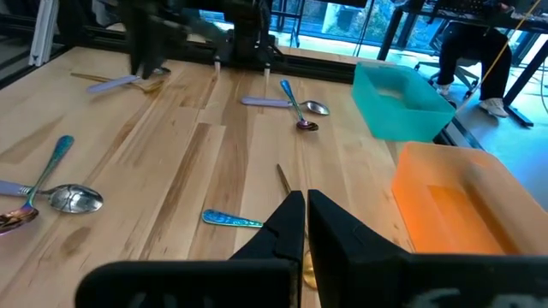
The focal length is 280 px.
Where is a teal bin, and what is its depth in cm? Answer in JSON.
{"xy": [406, 111], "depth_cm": 43.6}
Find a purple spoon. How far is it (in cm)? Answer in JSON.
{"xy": [305, 125], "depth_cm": 46.2}
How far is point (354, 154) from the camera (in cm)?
43.6
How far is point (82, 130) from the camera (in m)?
0.388
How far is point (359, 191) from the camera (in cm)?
37.6
